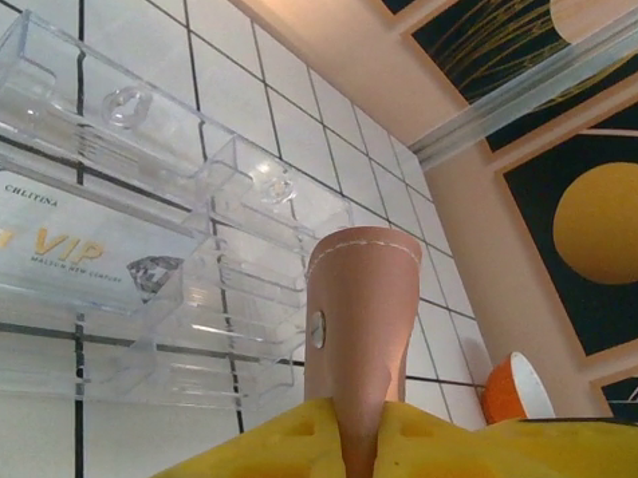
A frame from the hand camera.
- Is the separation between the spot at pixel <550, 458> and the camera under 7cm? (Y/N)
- N.
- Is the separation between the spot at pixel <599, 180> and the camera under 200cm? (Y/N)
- Y.
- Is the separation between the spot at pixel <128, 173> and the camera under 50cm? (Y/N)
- Y.
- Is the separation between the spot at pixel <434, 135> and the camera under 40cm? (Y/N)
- N.
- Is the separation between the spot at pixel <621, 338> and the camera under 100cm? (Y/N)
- Y.
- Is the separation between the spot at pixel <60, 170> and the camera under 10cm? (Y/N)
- N.
